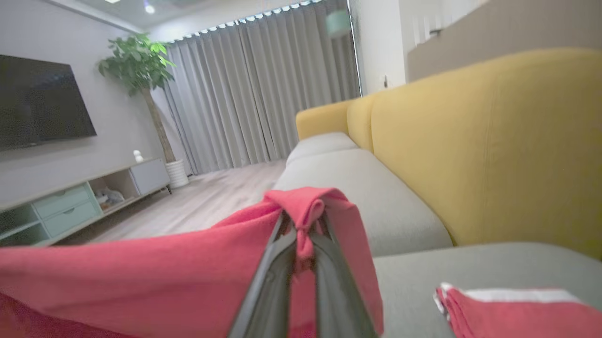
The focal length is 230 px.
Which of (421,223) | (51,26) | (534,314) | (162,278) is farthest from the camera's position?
(51,26)

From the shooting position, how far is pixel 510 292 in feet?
0.831

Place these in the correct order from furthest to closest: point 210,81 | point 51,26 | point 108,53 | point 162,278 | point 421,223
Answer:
point 210,81, point 108,53, point 51,26, point 421,223, point 162,278

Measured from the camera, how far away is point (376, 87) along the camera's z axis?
2415mm

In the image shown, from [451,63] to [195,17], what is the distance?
11.914 ft

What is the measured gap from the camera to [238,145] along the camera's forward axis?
147.53 inches

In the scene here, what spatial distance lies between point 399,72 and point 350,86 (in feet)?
5.954

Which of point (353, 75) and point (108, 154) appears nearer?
point (108, 154)

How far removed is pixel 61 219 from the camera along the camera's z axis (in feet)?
5.509

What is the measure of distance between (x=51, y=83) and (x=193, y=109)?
181.1 cm

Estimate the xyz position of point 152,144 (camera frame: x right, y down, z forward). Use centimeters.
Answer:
(-205.1, -59.0, 315.3)

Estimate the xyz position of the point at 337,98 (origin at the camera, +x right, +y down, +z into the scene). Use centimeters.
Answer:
(53.4, -132.4, 342.2)

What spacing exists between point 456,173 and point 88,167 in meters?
3.045

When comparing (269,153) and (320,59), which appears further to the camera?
(269,153)

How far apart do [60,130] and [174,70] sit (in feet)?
6.610

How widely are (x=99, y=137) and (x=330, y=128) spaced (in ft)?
8.305

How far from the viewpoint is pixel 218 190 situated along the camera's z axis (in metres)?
2.608

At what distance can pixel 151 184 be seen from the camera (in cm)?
260.1

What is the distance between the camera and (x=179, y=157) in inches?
140.75

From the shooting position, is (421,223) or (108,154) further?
(108,154)

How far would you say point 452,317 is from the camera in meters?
0.238

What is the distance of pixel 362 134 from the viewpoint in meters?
1.678

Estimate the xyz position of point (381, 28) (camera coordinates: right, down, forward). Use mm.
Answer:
(663, -1321, 1892)
